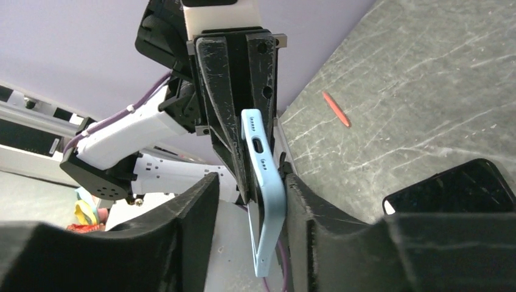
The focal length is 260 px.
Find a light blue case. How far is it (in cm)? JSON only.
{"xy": [253, 131], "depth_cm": 15.5}
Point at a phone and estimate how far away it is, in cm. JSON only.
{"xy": [467, 190], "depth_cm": 32.5}
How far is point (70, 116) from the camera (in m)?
0.75
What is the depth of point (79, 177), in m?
0.42
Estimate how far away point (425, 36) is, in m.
0.46
